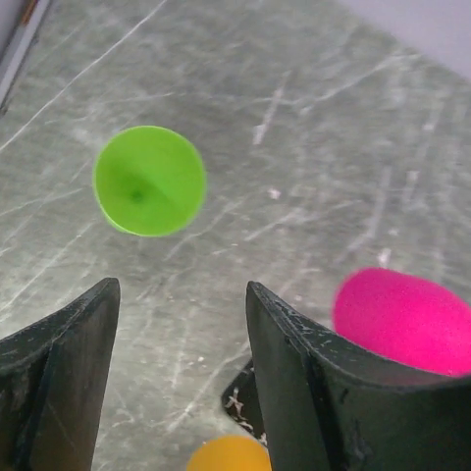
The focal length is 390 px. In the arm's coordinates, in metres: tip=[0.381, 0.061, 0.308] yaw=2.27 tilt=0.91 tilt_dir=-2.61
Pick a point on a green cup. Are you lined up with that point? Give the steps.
Green cup: pixel (148, 172)
Where the gripper would land if it went straight down: (135, 258)
Offset right in the picture ≈ 0.002 m
Offset up in the picture ≈ 0.079 m
Picture right, in the arm's axes = (cos(yaw), sin(yaw)) = (cos(2.27), sin(2.27)) = (-0.644, 0.765)
Picture up, in the arm's axes = (-sin(yaw), cos(yaw)) = (-0.765, -0.644)
Move = offset right × picture right + offset up × picture up = 0.002 × (-0.644, 0.765) + 0.079 × (-0.765, -0.644) = (-0.062, -0.049) m
Goal = tip + move = (0.381, 0.061) + (-0.062, -0.049) = (0.319, 0.012) m
Length of the move = √((-0.062)² + (-0.049)²) = 0.079 m
Lined up (within 0.02 m)? 0.079 ≥ 0.02, so no
